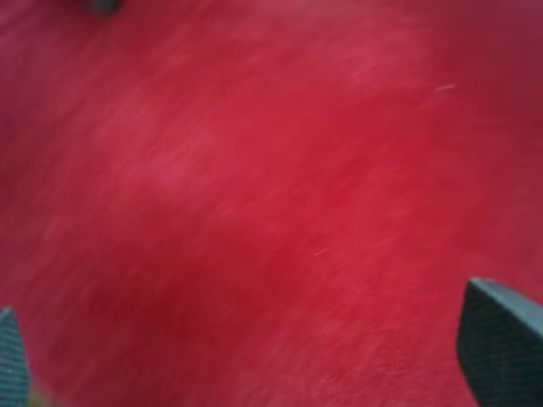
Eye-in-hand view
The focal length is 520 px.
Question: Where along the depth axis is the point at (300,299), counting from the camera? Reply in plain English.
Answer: The point at (300,299) sits about 36.8 centimetres away.

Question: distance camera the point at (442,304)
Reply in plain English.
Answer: Close to 36.4 centimetres.

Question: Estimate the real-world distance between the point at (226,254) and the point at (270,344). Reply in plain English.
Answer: Around 7.4 centimetres.

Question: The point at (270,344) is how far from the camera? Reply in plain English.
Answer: Depth: 35.4 centimetres.

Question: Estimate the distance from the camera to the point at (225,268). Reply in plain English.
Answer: About 37.9 centimetres.

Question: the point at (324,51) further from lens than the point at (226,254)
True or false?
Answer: True.

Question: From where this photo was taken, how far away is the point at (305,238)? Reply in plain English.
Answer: The point at (305,238) sits about 38.8 centimetres away.

